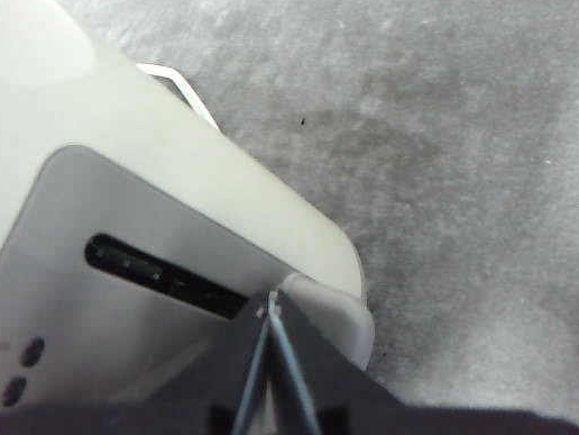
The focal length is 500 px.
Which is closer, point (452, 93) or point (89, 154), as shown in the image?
point (89, 154)

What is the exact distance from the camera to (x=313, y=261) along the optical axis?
0.529 ft

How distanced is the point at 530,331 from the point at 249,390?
0.125 m

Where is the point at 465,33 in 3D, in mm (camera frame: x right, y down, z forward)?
(83, -88, 244)

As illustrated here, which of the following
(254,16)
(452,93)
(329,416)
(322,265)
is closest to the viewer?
(329,416)

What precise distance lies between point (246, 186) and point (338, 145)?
127 millimetres

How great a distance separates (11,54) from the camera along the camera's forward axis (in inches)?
3.47

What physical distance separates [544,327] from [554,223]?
0.125 feet

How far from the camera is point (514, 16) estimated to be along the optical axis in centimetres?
23.3

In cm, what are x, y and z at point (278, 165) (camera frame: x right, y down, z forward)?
(-0.6, -2.8, 27.5)

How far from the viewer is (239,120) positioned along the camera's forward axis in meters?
0.309

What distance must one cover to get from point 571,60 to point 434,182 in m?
0.073

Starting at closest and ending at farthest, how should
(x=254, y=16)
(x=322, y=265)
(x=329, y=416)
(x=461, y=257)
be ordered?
(x=329, y=416) < (x=322, y=265) < (x=461, y=257) < (x=254, y=16)

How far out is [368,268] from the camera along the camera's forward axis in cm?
22.0

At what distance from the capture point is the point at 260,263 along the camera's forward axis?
13.9 centimetres

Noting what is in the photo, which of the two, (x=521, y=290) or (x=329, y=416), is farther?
(x=521, y=290)

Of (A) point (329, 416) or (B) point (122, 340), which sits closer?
(A) point (329, 416)

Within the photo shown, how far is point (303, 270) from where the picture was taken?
15.4 cm

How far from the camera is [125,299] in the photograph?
0.109 meters

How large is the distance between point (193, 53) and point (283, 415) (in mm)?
315

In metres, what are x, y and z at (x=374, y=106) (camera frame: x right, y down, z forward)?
(0.042, -0.056, 0.255)

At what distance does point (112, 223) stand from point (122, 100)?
0.026 metres

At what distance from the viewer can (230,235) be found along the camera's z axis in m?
0.129
